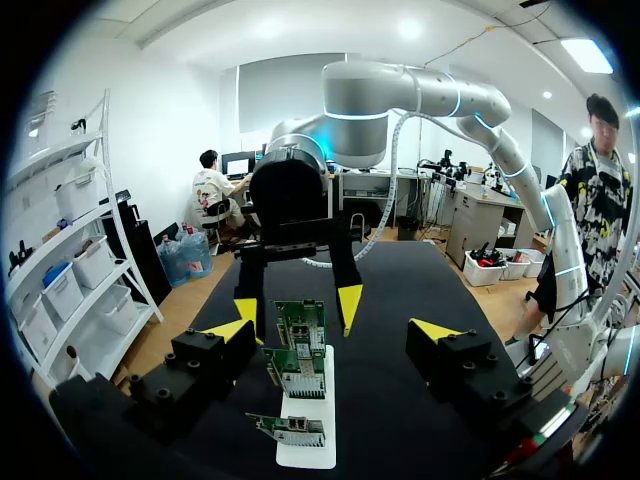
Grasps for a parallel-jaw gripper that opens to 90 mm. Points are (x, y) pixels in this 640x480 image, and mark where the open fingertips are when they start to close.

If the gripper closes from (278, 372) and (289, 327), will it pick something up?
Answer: Yes

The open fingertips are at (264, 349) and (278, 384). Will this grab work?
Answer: Yes

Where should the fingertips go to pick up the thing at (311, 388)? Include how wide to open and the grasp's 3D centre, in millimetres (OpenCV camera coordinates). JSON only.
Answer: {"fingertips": [[275, 339], [329, 368]], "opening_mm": 70, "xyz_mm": [-31, 112, 195]}

